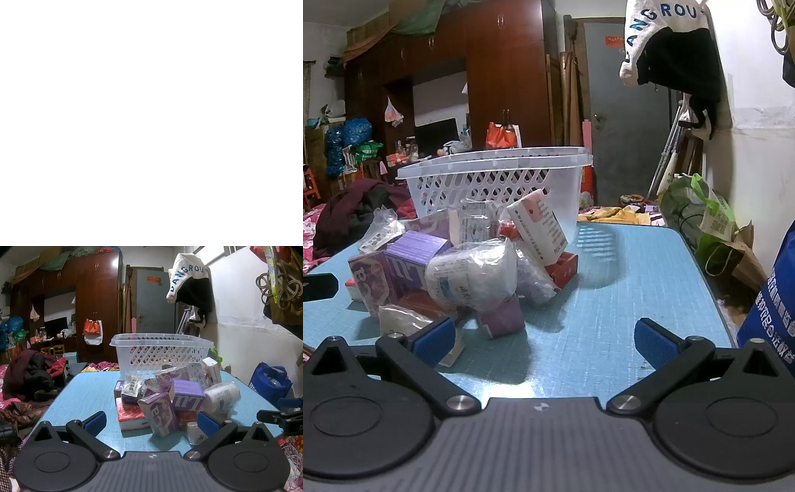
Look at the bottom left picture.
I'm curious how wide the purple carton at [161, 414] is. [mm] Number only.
47
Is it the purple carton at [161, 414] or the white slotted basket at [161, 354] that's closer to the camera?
purple carton
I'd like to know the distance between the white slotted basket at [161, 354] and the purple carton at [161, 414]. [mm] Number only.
184
